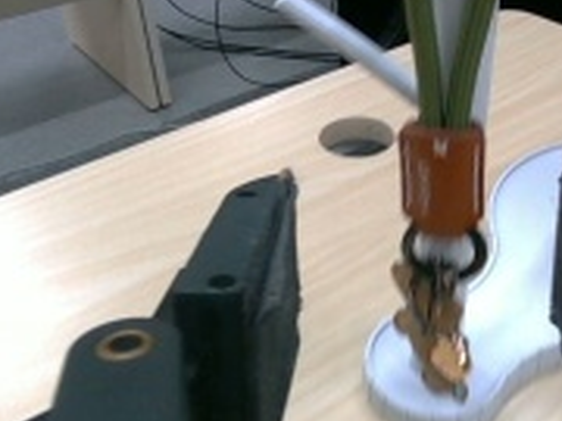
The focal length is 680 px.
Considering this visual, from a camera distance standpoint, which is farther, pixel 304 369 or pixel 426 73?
pixel 304 369

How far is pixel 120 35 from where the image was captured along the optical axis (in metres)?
1.79

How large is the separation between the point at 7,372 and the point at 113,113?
1610mm

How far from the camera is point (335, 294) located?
13.09 inches

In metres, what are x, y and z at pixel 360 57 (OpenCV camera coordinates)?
(0.024, -0.046, 0.201)

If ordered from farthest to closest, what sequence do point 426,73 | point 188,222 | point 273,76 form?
point 273,76 > point 188,222 > point 426,73

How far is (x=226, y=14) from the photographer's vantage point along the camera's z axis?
2219 mm

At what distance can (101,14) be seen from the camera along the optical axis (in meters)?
1.84

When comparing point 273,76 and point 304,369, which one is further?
point 273,76

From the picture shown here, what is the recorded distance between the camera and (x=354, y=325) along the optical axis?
1.032 ft

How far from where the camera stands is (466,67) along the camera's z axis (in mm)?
178

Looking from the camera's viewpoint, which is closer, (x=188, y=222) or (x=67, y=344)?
(x=67, y=344)

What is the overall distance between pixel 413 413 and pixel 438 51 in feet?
0.48

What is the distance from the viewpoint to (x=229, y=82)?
191.6cm

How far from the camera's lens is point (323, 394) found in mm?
287

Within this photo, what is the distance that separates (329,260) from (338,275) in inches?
0.52

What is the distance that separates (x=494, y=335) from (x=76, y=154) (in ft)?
5.11

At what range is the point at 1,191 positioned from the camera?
1.61m

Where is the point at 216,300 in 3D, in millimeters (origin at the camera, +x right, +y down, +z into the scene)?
(-7, 10, 75)

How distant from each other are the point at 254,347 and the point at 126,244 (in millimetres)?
310

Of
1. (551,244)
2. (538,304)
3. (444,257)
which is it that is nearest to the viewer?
(444,257)

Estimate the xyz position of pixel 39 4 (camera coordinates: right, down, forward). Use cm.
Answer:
(-53.3, -46.1, 157.4)

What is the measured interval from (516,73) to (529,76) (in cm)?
1.1
